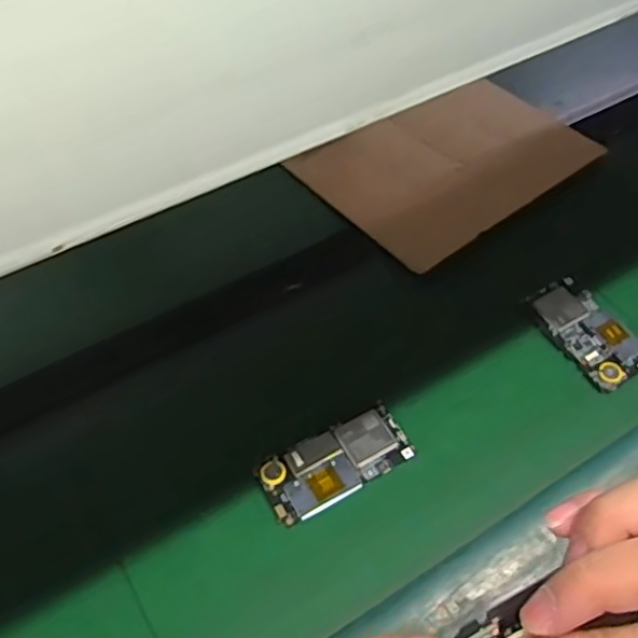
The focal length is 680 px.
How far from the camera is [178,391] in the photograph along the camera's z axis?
0.678 m

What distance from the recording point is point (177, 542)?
542 millimetres

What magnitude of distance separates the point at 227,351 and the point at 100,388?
12.2 centimetres

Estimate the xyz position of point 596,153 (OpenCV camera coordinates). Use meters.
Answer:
(0.320, -0.191, 0.770)

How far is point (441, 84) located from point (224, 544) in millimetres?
872

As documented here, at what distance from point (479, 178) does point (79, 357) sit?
0.450 meters

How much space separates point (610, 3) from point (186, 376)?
0.733 meters

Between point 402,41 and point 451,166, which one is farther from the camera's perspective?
point 402,41

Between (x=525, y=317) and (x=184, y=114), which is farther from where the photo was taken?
(x=184, y=114)

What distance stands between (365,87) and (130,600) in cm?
99.5

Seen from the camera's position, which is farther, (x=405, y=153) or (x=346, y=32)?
(x=346, y=32)

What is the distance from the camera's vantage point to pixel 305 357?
691 millimetres

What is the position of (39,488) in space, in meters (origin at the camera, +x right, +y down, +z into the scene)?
(-0.241, 0.148, 0.611)

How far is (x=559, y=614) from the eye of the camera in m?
0.211

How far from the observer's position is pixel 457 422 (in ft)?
1.894

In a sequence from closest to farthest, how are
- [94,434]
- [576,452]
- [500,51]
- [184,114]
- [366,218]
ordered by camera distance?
1. [576,452]
2. [94,434]
3. [366,218]
4. [500,51]
5. [184,114]

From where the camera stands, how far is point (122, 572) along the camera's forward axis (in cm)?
53.1

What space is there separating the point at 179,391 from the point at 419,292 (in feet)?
0.840

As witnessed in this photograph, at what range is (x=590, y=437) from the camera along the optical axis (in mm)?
559

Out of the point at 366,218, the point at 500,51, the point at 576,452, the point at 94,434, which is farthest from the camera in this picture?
the point at 500,51

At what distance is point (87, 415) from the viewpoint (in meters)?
0.648

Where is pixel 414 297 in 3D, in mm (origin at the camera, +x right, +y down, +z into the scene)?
(96, -21, 682)

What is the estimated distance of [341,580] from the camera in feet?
1.652
